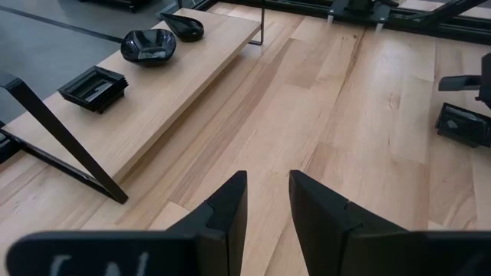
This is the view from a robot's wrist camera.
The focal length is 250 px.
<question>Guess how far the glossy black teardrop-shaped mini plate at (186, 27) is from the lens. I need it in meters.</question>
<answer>about 0.440 meters</answer>
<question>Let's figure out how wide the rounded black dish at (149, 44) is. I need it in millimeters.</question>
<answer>about 87 millimeters</answer>
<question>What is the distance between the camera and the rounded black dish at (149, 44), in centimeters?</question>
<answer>about 39.8 centimeters</answer>
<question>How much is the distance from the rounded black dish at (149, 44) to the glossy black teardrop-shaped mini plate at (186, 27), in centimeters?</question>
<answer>about 8.1 centimeters</answer>
